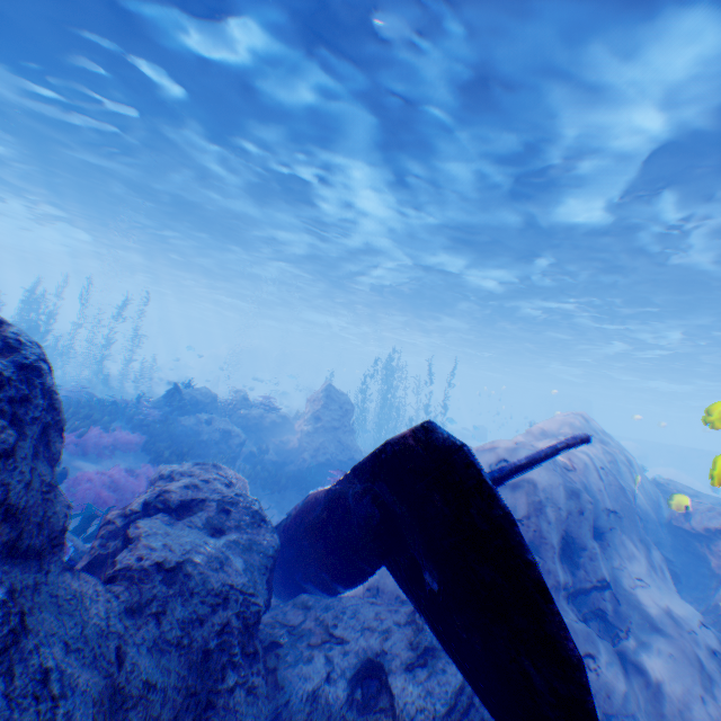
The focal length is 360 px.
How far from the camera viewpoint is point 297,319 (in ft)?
156

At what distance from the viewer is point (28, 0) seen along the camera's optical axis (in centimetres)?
952

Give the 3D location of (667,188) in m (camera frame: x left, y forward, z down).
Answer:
(-9.60, 11.27, -5.37)

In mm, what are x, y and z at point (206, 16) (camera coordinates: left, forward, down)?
(3796, 8898, -8495)

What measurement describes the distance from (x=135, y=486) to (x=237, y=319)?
53.3 metres

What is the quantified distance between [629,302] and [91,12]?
25.3 metres

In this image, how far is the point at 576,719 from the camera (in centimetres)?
160

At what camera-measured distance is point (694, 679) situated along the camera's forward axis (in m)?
5.54

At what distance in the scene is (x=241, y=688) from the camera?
11.3 feet

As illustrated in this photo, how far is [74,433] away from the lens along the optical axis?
388 inches

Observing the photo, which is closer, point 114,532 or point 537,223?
point 114,532

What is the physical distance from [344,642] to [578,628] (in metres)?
3.99

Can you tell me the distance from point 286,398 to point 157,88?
39162 millimetres

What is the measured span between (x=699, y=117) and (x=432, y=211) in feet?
27.5

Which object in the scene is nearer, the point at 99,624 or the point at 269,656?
the point at 99,624

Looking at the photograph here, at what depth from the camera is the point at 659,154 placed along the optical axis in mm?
10094

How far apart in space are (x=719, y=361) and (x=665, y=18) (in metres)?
30.1

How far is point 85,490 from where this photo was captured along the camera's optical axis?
816 centimetres

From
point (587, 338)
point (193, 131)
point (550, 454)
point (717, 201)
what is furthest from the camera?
point (587, 338)

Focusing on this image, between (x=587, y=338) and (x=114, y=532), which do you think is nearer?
(x=114, y=532)

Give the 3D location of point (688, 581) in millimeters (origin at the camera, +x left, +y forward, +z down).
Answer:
(-9707, 10656, 6544)

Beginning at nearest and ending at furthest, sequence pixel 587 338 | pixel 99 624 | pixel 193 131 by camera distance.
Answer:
1. pixel 99 624
2. pixel 193 131
3. pixel 587 338

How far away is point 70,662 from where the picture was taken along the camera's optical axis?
2.37 m
